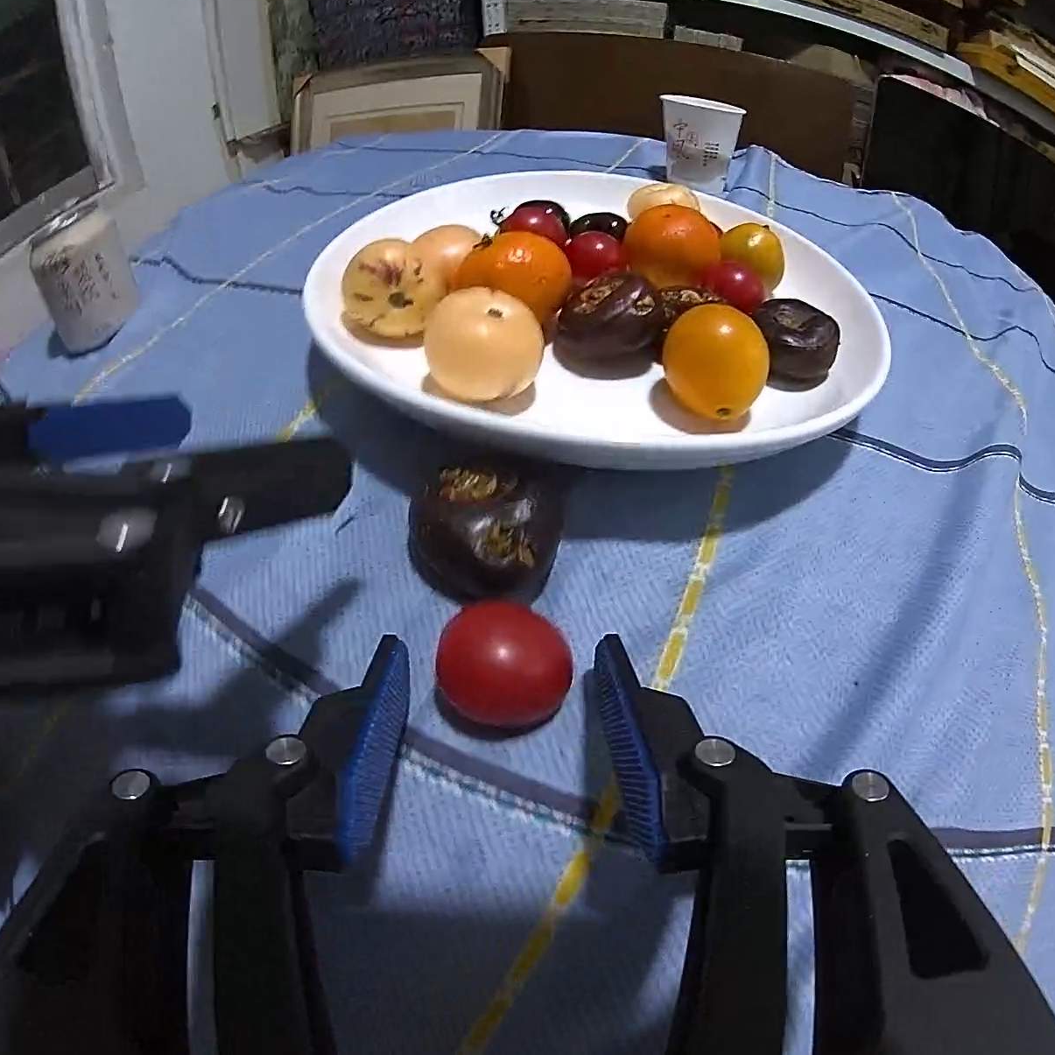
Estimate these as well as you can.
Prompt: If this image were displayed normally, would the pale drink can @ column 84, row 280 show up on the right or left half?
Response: left

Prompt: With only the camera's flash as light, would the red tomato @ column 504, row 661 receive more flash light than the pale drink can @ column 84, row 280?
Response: yes

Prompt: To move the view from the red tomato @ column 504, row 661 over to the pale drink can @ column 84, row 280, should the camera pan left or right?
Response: left

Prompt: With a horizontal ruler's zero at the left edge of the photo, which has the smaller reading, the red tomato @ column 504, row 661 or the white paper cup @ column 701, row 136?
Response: the red tomato

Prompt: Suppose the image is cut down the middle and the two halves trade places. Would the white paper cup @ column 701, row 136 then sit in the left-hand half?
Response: yes

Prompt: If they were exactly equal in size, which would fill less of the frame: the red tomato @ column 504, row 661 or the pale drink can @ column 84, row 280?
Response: the pale drink can

